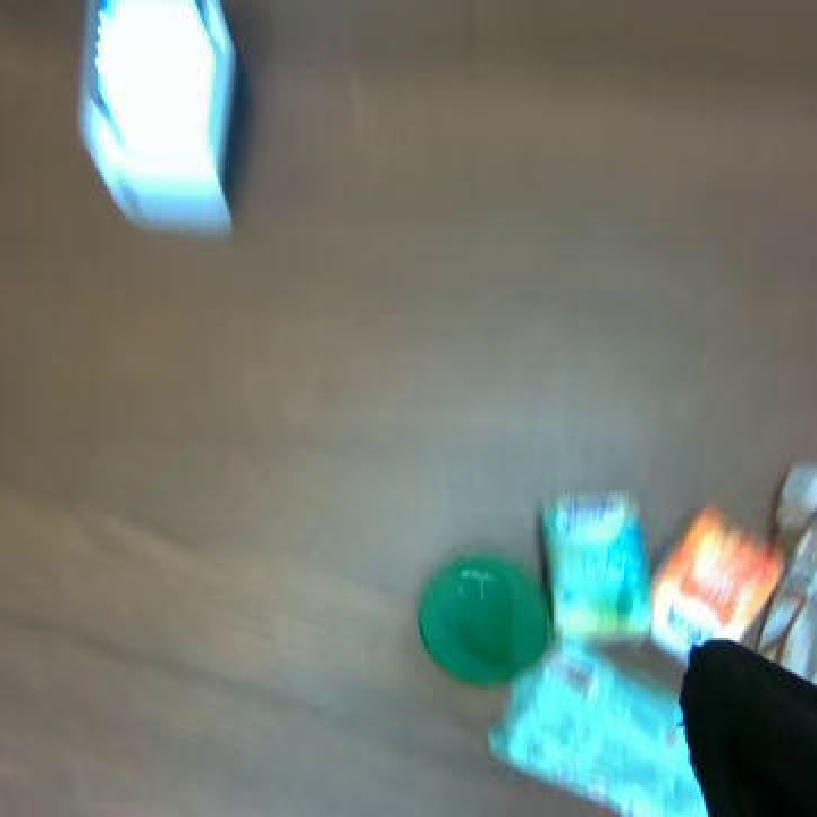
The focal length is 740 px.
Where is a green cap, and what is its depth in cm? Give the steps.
Pixel: (482, 604)
Edges: (420, 620), (548, 620)
Span in pixels = 548 - 420 = 128 px
Actual span ≈ 6.2 cm
Distance = focal length * actual span / span in pixels = 740 * 6.2 / 128 = 35.8 cm
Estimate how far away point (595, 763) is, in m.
0.40
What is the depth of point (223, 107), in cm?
49.3
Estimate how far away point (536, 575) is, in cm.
44.4
